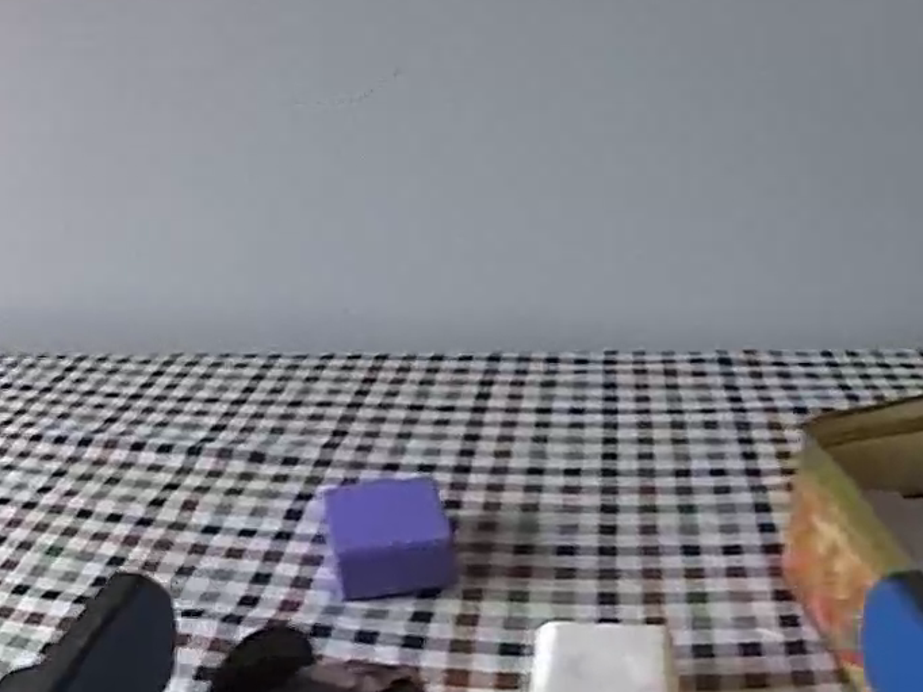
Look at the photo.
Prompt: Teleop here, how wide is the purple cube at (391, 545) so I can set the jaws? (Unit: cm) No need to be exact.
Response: ~4cm

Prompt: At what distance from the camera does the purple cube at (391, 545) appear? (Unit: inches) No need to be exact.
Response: ~10in

